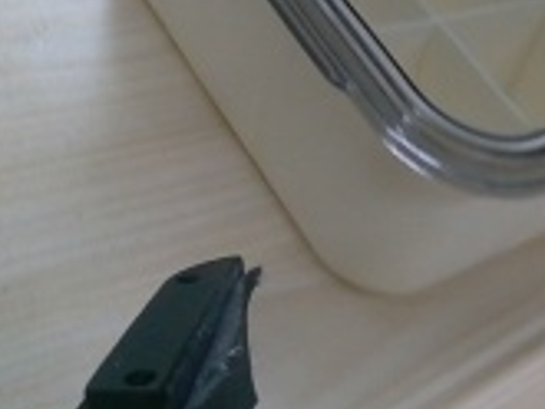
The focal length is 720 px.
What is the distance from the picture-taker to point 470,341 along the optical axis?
0.691 feet

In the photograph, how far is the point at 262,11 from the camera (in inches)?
7.62

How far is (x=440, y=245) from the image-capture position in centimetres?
19.3

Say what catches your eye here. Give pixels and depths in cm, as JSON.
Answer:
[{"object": "box", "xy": [520, 51], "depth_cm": 24.7}]

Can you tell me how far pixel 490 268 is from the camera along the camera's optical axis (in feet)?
0.75

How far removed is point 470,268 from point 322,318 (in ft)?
0.19

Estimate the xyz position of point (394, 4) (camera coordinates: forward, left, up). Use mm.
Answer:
(232, -40, 64)

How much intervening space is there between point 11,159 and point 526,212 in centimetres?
15.1

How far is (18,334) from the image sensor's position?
0.18 meters

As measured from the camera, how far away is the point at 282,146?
0.682 ft

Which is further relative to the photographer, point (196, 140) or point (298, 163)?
point (196, 140)

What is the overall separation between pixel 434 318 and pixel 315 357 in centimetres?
4.2

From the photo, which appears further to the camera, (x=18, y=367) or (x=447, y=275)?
(x=447, y=275)

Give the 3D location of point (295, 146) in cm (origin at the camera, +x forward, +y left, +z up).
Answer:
(20.1, -0.7, 1.6)

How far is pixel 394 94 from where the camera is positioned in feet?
0.49

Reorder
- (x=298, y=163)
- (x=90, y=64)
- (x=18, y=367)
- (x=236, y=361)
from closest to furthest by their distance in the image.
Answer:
(x=236, y=361), (x=18, y=367), (x=298, y=163), (x=90, y=64)

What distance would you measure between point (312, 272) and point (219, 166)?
0.149ft

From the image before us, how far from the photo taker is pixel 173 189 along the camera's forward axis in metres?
0.22
